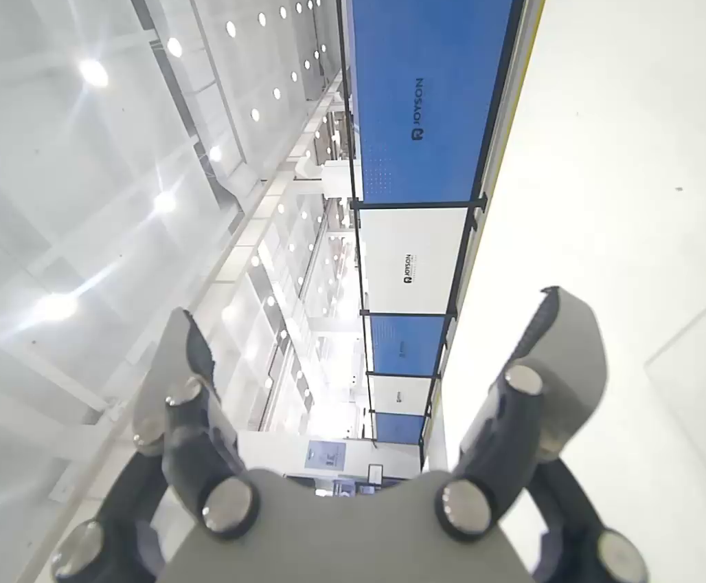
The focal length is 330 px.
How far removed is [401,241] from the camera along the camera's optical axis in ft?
9.002

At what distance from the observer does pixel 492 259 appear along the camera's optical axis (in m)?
0.464

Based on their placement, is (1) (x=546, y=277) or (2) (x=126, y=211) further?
(2) (x=126, y=211)

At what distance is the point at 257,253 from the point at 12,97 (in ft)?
14.488

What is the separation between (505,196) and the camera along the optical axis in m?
0.410

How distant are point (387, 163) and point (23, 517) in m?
5.783

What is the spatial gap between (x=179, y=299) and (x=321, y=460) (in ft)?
13.083

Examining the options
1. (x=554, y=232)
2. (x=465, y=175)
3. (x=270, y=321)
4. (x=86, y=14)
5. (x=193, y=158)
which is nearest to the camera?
(x=554, y=232)

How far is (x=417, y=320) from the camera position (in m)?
3.362

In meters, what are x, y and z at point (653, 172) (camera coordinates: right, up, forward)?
(0.182, 0.072, 0.184)

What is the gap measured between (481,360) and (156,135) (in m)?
6.007

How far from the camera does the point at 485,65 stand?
185.9 cm

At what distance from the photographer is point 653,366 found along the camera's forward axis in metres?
0.180

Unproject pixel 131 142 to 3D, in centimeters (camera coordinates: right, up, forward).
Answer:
(-317.7, 215.1, 453.2)

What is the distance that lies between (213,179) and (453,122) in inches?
216.48

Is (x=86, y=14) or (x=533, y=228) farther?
(x=86, y=14)

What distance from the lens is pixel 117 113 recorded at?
4.279 m

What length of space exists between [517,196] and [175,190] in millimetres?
6195

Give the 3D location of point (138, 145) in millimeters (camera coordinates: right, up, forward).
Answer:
(-3157, 2166, 4649)

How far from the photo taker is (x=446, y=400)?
803mm

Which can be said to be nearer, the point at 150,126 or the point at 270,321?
the point at 150,126

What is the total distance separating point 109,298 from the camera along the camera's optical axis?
459.1cm

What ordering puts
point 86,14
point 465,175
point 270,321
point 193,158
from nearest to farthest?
point 465,175
point 86,14
point 193,158
point 270,321
